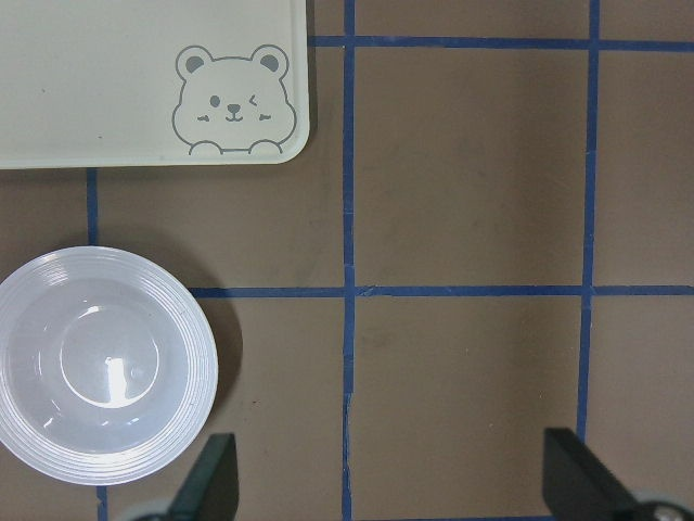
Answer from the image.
[request] distance from camera to the point at (9, 307)? Give it in m.
[reply] 0.456 m
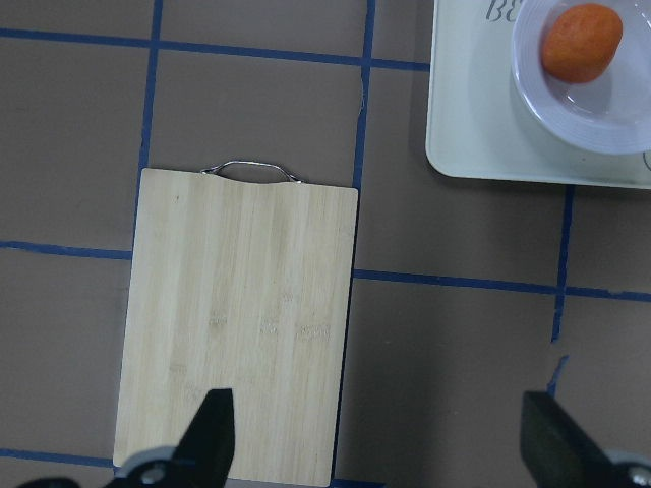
[request] distance from camera to the point at (349, 459)? Give it in m.
[reply] 0.533 m
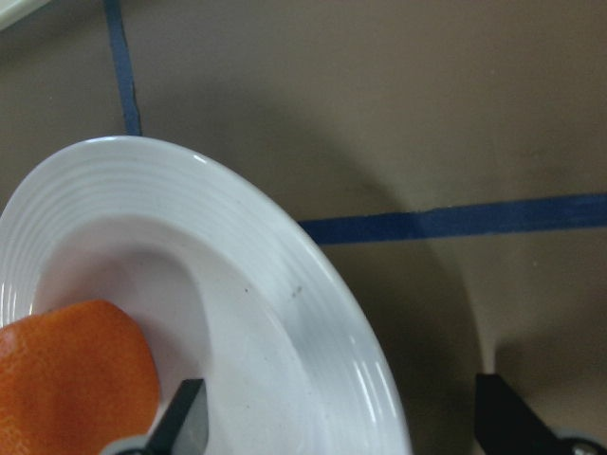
[request] distance from camera to the point at (477, 234)? Give it in m.
[reply] 0.141 m
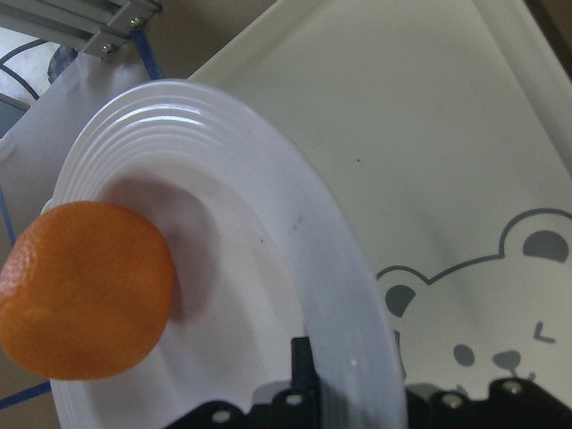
[request] distance from camera to the point at (21, 142)? Give it in m.
[reply] 0.385 m
